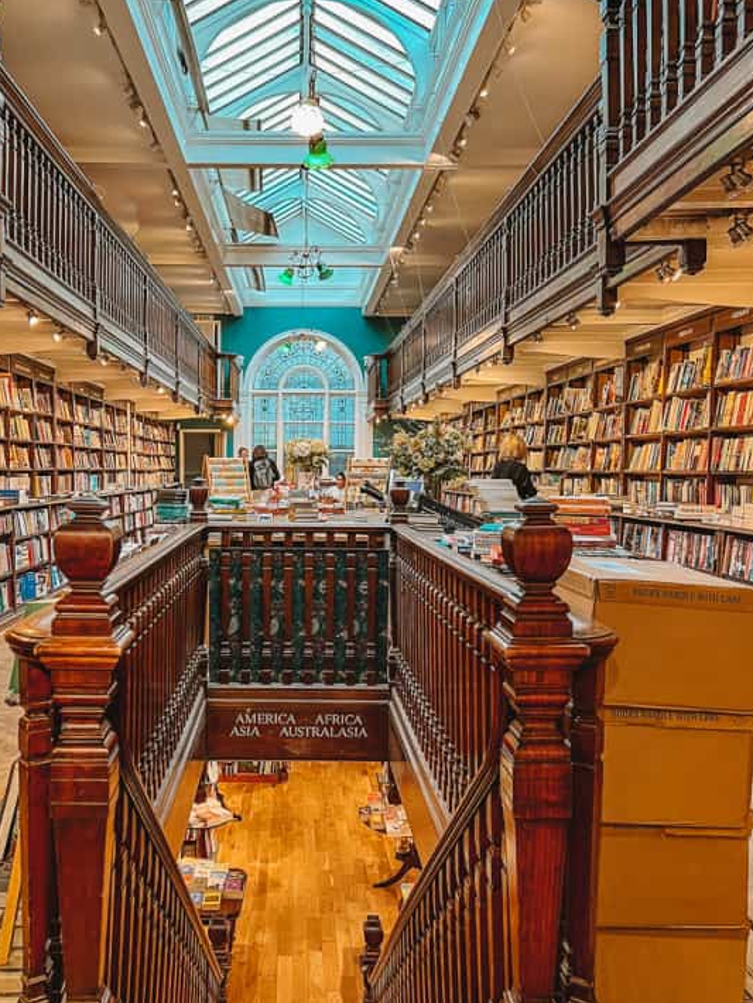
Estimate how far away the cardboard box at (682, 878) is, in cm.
209.6
